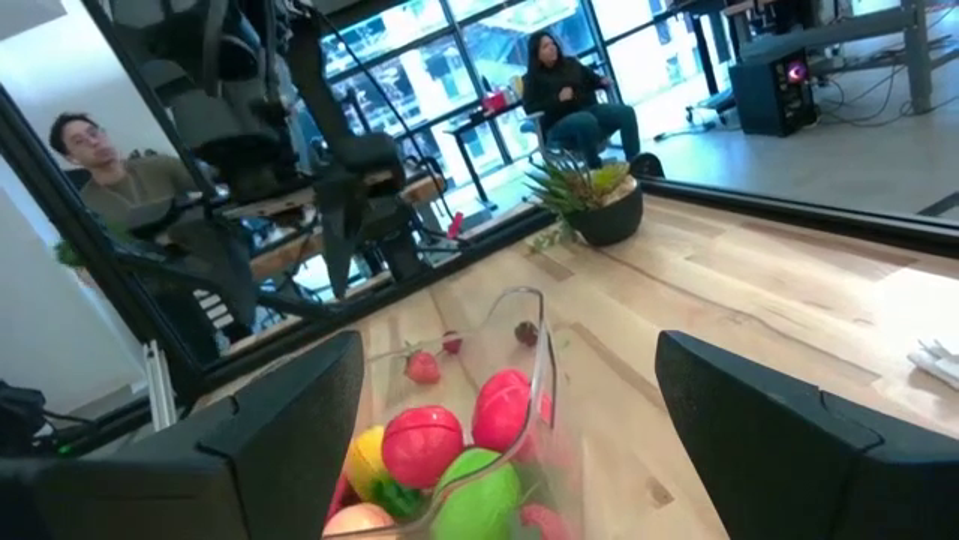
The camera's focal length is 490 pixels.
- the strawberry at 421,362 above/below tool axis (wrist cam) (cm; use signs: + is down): +21
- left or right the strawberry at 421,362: left
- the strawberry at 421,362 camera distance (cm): 50
